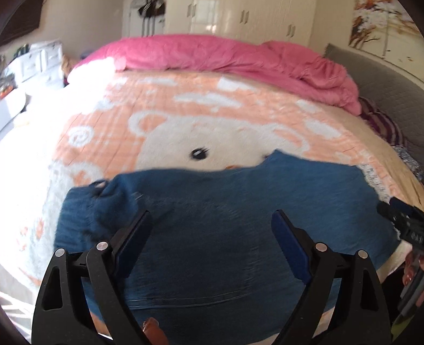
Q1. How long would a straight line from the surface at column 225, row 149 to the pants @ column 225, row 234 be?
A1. About 6.1 inches, straight-line.

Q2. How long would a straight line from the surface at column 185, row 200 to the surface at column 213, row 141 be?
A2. About 5.9 inches, straight-line.

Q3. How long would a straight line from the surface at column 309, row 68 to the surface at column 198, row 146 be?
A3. About 32.5 inches, straight-line.

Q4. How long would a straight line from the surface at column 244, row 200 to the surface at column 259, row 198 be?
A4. About 0.8 inches, straight-line.

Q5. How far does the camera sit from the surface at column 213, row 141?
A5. Roughly 11.0 inches.

